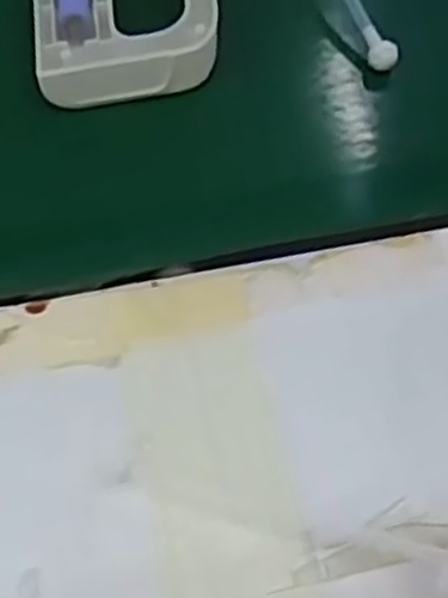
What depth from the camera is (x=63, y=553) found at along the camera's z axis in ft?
0.939

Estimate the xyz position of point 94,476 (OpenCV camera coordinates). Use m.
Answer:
(-0.046, 0.063, 0.297)

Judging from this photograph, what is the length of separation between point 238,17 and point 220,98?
0.041 meters

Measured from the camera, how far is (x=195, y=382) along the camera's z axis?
0.322 m

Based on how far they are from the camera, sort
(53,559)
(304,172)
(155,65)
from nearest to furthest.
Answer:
(53,559) → (155,65) → (304,172)

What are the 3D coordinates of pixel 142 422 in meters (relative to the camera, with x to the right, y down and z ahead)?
(-0.030, 0.045, 0.309)

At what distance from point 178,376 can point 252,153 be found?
19.2cm

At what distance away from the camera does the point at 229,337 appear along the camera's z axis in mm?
333

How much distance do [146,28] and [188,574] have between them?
0.249m

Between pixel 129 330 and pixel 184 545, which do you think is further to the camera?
pixel 129 330

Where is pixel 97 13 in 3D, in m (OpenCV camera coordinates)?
(-0.059, -0.132, 0.408)

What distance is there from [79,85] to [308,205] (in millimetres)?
152

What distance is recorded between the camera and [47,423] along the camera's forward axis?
30.6 centimetres

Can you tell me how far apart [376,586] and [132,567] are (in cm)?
8.4

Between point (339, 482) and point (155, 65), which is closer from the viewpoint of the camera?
point (339, 482)

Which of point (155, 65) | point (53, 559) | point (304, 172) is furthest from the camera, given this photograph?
point (304, 172)

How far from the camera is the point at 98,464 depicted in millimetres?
299

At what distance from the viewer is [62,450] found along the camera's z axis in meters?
0.301

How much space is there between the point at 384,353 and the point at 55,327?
0.129 m

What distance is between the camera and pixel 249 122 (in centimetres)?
47.2

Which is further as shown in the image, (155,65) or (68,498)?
(155,65)

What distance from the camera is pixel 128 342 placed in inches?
12.89

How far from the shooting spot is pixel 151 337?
0.330 m
